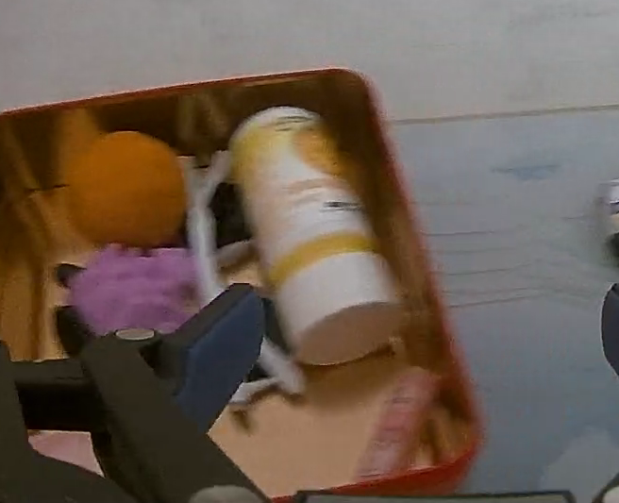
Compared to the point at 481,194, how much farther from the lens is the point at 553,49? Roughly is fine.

Roughly 62 millimeters

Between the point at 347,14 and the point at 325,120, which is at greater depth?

The point at 347,14

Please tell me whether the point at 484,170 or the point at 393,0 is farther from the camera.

The point at 393,0

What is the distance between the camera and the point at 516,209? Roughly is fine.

Roughly 330 millimeters

